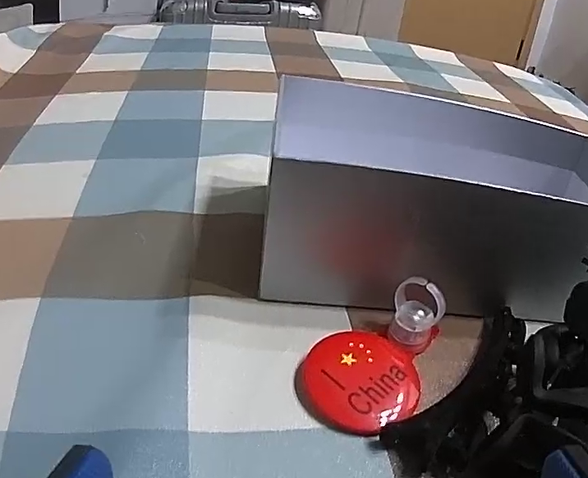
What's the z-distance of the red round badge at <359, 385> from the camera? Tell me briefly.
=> 16.6 centimetres from the camera.
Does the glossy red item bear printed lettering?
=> Yes, it does.
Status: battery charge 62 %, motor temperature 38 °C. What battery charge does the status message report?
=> The reported battery charge is 62 %.
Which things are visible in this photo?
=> A silver open box, a red round badge with a clear plastic ring piece, black gripper parts and a checked cloth are visible, with a grey case in the background.
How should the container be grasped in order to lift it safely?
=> Grip one upright wall gently, without crushing it.
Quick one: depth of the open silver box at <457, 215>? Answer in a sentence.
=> The open silver box at <457, 215> sits about 18.1 centimetres away.
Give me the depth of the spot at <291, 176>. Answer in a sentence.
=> It's 17.2 centimetres away.
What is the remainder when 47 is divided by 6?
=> The remainder is 5.
